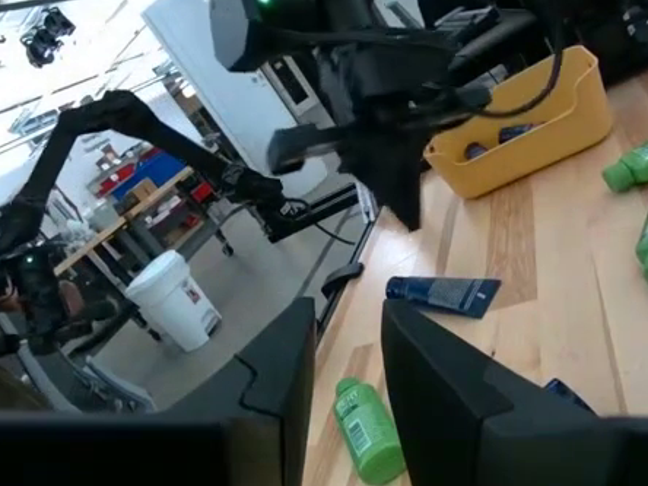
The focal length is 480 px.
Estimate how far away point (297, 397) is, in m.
0.071
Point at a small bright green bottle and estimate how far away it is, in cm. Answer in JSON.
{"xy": [364, 419], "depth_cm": 33.5}
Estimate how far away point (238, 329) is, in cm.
283.3
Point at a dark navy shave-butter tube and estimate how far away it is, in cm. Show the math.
Location: (460, 295)
Opposite edges: (387, 295), (492, 298)
Size in pixels = √((492 - 387)² + (298 - 295)²) = 105 px
Physical size ≈ 9.9 cm
Depth = focal length · physical size / size in pixels = 480 · 9.9 / 105 = 45.3 cm
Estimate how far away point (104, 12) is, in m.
4.217
